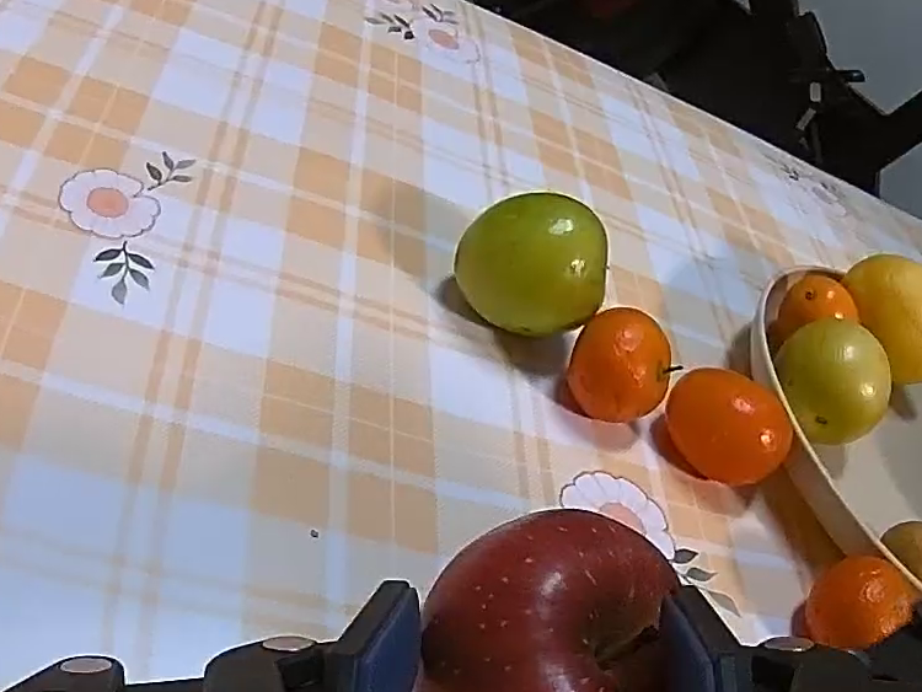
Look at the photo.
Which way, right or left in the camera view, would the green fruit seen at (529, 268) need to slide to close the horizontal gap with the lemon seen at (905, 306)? right
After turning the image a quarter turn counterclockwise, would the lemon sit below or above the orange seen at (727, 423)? above
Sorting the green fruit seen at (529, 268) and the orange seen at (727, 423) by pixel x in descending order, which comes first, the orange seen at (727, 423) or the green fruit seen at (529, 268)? the orange
